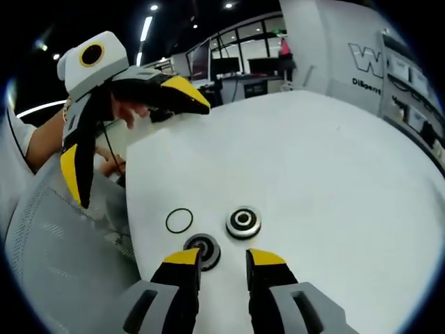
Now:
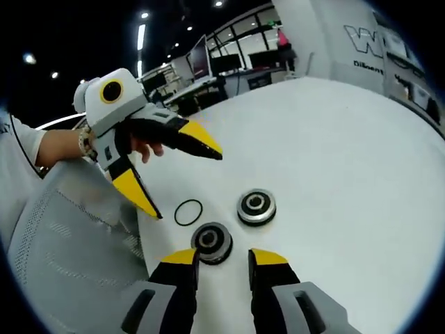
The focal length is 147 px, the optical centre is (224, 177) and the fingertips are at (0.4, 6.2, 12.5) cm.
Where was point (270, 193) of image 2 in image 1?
[256, 210]
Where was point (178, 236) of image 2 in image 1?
[170, 243]
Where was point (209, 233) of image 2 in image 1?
[200, 243]
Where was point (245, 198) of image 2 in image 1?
[233, 214]
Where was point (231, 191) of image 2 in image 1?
[220, 204]
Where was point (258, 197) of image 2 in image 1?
[245, 214]
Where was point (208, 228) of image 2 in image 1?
[199, 239]
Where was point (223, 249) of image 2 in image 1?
[212, 259]
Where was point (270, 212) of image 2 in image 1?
[256, 228]
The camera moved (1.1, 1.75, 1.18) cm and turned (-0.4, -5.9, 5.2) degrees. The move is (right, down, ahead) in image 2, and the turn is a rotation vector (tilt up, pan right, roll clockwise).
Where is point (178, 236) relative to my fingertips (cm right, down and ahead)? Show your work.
Same point in image 1: (170, 243)
Lens distortion: too large to triangulate
Depth ~ 16.8 cm
Right of the camera ~ -5.8 cm
Down from the camera ~ 7.4 cm
From the fingertips = (right, down, depth) - fingertips = (-5.8, 7.4, 16.8) - (0.4, 6.2, 12.5) = (-6.2, 1.2, 4.3) cm
Between the fingers? no
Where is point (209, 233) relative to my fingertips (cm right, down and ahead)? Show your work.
Same point in image 1: (200, 243)
Lens distortion: small
Corrected for the turn = (200, 243) rotated by (0.4, 5.9, -5.2) degrees = (221, 242)
Parallax in x = 221 - 209 = 12 px
Pixels from centre = 221 - 224 = -3 px
Depth = (focal length * move right - pixels from centre * move ahead) / parallax = (147 * 1.1 - (-3) * 1.18) / 12 = (161.7 - (-3.54)) / 12 = 165.24 / 12 = 13.8 cm
Right of the camera ~ -1.5 cm
Down from the camera ~ 5.6 cm
From the fingertips = (right, down, depth) - fingertips = (-1.5, 5.6, 13.8) - (0.4, 6.2, 12.5) = (-1.9, -0.6, 1.3) cm
Between the fingers? maybe
